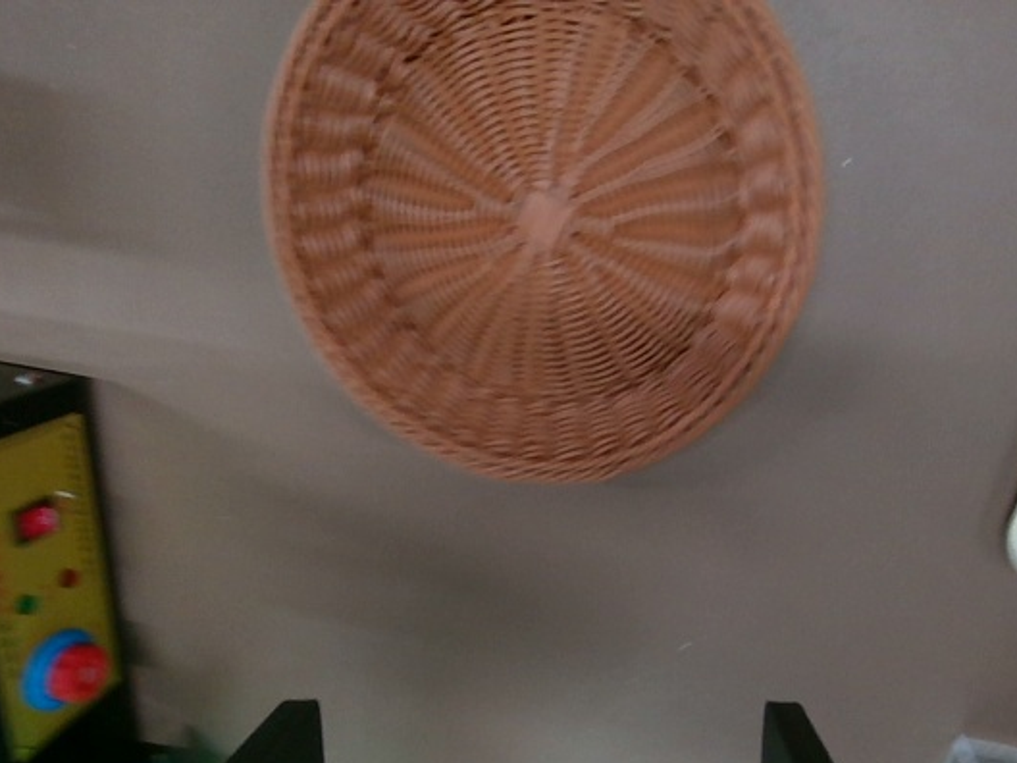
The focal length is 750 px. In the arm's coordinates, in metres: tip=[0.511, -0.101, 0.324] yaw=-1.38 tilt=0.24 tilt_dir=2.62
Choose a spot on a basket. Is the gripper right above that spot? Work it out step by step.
Basket: at (542, 214)
Where the gripper would land: (657, 393)
Gap right in the picture ≈ -0.068 m
Gap up in the picture ≈ 0.100 m
Picture right, in the arm's axes = (cos(yaw), sin(yaw)) = (cos(-1.38), sin(-1.38)) = (0.190, -0.982)
Picture up, in the arm's axes = (-sin(yaw), cos(yaw)) = (0.982, 0.190)
Move = gap right * picture right + gap up * picture up = -0.068 * (0.190, -0.982) + 0.100 * (0.982, 0.190) = (0.085, 0.086) m
Target = tip + move = (0.511, -0.101) + (0.085, 0.086) = (0.596, -0.015) m
Distance to move = sqrt(0.085^2 + 0.086^2) = 0.121 m
Lined up (within 0.02 m)? 0.121 >= 0.02, so no
